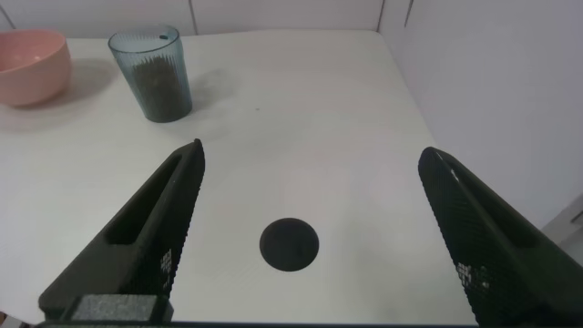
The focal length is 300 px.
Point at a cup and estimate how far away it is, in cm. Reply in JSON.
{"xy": [152, 72], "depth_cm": 36.1}
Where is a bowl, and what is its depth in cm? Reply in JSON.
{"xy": [30, 66], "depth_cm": 39.1}
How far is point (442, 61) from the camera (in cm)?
39.0
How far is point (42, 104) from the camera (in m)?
0.452
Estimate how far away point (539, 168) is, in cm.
24.0
